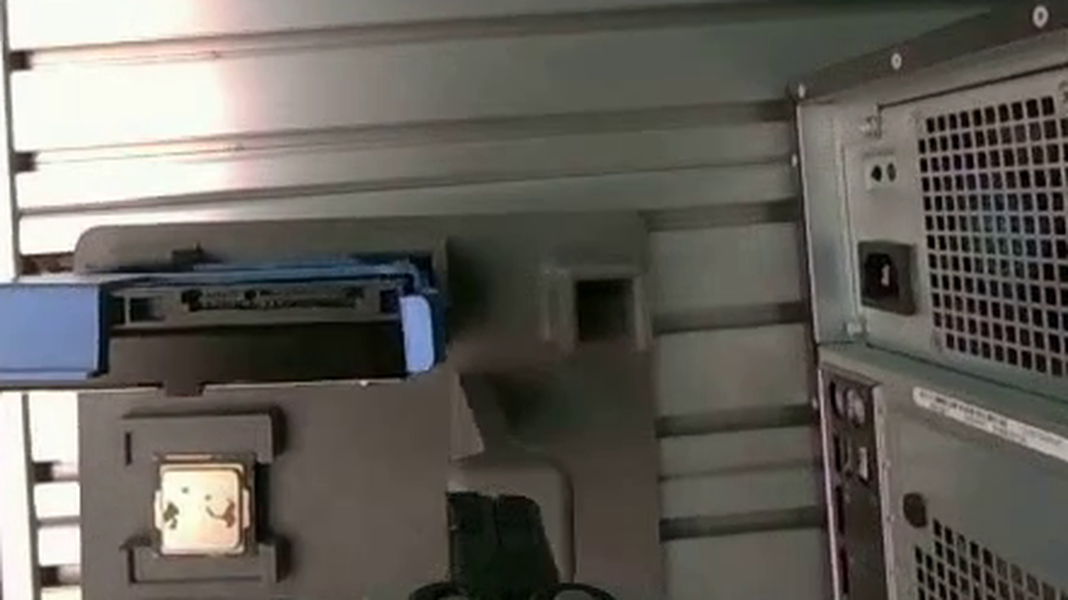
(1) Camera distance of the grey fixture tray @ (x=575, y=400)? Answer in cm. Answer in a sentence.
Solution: Along the camera's viewing axis, the grey fixture tray @ (x=575, y=400) is 36.6 cm out.
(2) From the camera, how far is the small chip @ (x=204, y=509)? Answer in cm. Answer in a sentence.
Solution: The distance between the lens and the small chip @ (x=204, y=509) is 34.6 cm.
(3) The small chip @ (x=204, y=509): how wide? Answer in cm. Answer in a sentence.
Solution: A gripper closing on the small chip @ (x=204, y=509) needs an opening of about 3.5 cm.
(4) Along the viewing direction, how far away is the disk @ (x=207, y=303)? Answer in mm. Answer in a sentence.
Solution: The disk @ (x=207, y=303) lies at roughly 216 mm from the camera.
